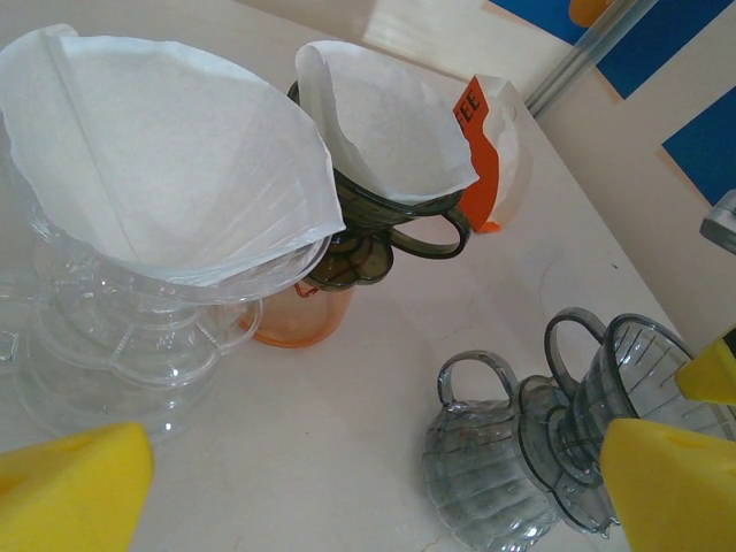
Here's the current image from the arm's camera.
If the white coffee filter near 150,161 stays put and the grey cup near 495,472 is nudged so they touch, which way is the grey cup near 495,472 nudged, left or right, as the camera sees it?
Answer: left
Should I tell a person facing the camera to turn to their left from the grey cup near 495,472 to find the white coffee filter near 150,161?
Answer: no
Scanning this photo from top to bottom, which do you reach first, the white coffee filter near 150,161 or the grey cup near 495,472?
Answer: the white coffee filter
